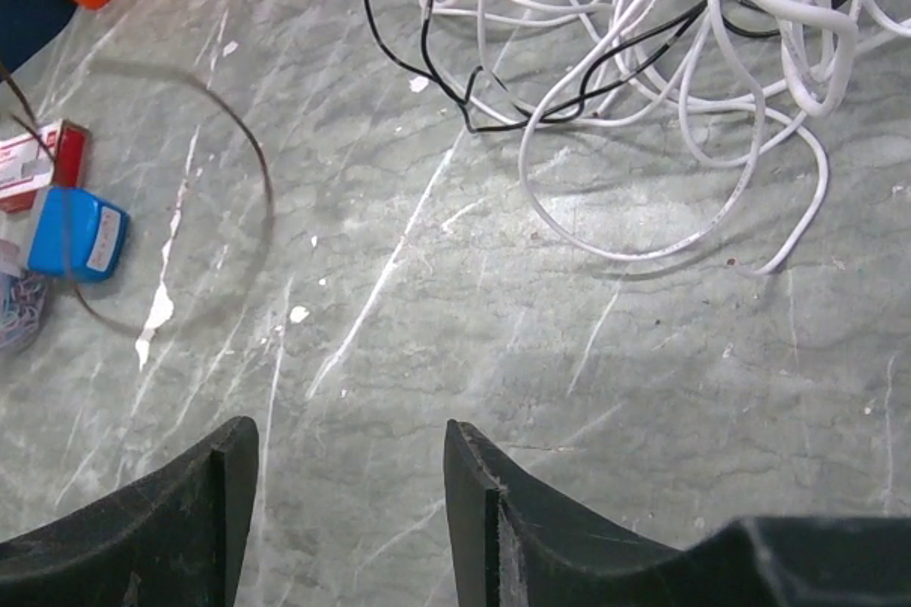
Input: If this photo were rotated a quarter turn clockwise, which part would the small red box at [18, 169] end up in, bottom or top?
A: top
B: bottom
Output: A
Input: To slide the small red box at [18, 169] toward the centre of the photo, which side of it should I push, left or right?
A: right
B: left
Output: B
